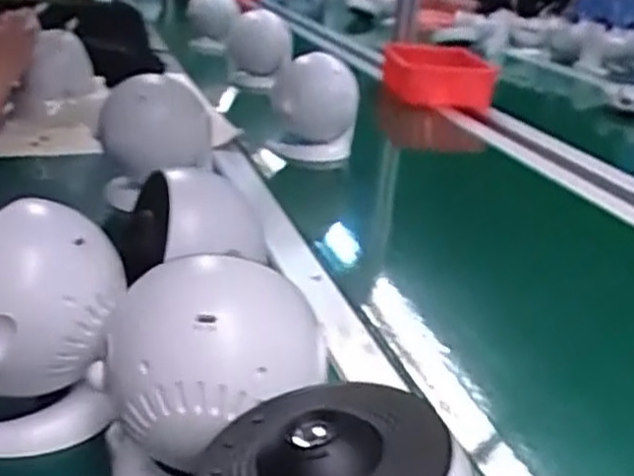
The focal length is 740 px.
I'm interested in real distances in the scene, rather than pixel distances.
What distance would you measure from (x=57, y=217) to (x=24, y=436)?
13.0 cm

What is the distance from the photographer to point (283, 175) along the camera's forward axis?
3.532ft

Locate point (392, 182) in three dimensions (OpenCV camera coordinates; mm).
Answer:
(149, -110, 1464)

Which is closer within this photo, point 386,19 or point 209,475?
point 209,475

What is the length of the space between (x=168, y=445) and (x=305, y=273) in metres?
0.350

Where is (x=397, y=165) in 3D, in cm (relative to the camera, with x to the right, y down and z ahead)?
(16.3, -14.6, 149.9)

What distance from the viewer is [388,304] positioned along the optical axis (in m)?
1.508

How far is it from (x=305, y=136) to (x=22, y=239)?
61.0 centimetres

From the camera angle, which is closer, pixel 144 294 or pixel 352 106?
pixel 144 294

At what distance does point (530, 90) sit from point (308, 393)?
2.050m

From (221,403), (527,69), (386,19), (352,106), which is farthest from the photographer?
(386,19)

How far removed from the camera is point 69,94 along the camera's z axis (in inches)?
38.66

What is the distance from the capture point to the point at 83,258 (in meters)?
0.424

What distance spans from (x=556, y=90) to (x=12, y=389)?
2004 mm

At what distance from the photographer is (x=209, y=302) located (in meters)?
0.408

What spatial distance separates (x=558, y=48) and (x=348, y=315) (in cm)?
158.7

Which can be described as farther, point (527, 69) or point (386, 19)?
point (386, 19)

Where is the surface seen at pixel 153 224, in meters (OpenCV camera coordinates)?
(-0.114, -0.009, 0.515)

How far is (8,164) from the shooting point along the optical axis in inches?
34.65

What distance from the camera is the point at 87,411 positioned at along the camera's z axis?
1.469 feet

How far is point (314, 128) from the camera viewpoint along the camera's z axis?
98.3cm

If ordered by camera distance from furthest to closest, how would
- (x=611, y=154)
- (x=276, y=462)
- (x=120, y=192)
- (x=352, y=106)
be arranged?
(x=611, y=154)
(x=352, y=106)
(x=120, y=192)
(x=276, y=462)

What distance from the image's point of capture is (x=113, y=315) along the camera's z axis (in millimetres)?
424
